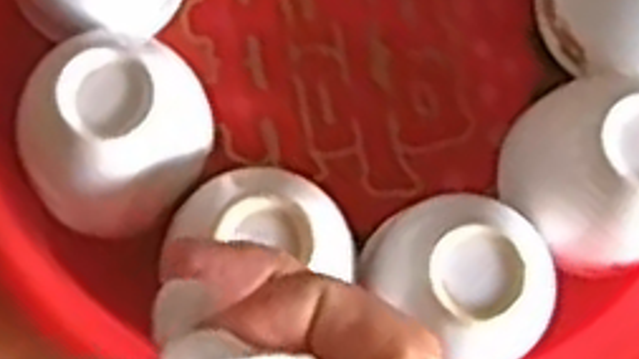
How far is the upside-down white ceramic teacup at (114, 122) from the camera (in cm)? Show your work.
Edges: (111, 32), (111, 239)
True size ≈ 5.8 cm
Size in pixels = 239 − 32 = 207 px
Focal length ≈ 1430 px
Distance from the camera = focal length × true size ÷ size in pixels = 1430 × 5.8 ÷ 207 = 40.1 cm
